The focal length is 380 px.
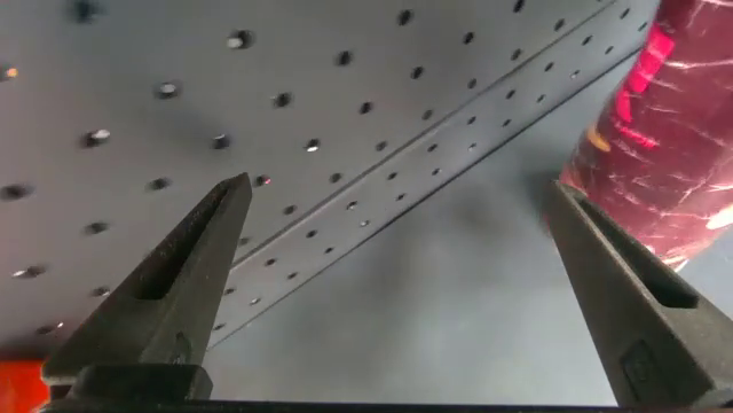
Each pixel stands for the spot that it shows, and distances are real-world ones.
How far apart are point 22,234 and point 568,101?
27.0 centimetres

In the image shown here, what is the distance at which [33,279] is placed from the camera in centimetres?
12.3

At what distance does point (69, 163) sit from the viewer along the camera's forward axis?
0.10 meters

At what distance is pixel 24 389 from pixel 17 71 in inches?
4.74

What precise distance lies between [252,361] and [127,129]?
15.0 cm

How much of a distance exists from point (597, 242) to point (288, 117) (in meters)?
0.10

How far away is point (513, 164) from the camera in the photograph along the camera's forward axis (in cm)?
22.4

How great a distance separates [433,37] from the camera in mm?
141

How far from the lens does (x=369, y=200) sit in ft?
0.64

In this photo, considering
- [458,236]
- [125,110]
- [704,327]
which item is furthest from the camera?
[458,236]

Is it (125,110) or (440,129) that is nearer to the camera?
(125,110)

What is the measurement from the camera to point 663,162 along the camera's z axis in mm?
106

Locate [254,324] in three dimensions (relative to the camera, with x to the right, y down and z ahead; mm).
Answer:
(-66, 67, 219)

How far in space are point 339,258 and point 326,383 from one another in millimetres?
68

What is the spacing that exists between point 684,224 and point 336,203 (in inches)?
5.30

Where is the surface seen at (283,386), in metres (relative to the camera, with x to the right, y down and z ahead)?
(-0.045, 0.094, 0.200)

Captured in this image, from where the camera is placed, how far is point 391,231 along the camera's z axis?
8.83 inches

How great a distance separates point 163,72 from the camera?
0.10m

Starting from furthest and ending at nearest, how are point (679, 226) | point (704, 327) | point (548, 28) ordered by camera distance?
point (548, 28)
point (679, 226)
point (704, 327)

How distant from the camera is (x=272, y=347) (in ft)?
0.69

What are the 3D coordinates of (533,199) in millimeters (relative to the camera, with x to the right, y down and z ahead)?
(94, -6, 213)

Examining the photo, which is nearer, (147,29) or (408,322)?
(147,29)

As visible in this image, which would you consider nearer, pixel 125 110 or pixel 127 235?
pixel 125 110
